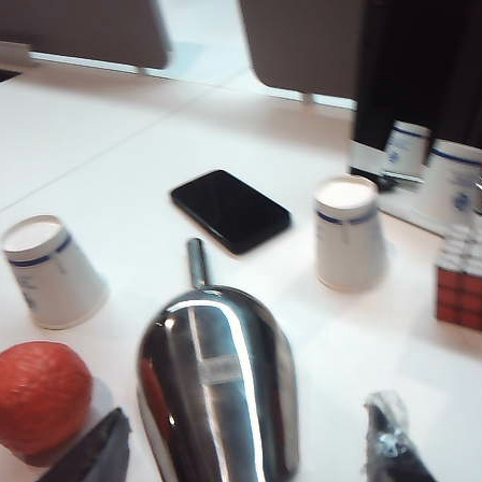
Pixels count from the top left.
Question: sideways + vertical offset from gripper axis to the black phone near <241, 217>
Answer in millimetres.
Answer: left 60, then down 196

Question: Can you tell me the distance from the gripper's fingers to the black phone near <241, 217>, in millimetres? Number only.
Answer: 448

